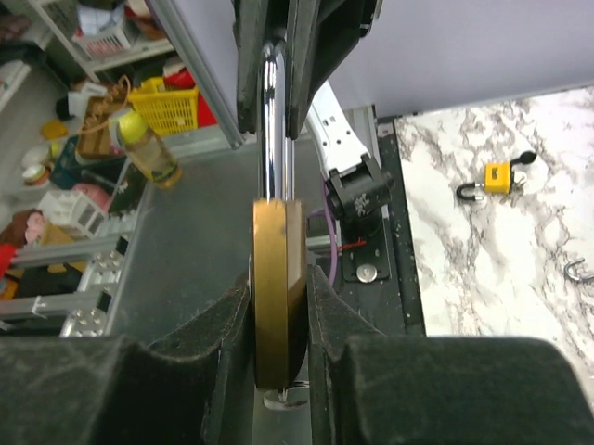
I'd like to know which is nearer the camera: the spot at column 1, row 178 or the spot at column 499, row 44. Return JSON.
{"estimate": "spot at column 499, row 44"}

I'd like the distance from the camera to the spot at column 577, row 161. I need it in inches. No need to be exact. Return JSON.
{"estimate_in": 22}

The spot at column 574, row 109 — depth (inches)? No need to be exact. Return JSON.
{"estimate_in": 24}

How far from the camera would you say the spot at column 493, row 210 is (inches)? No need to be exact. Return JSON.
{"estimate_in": 22}

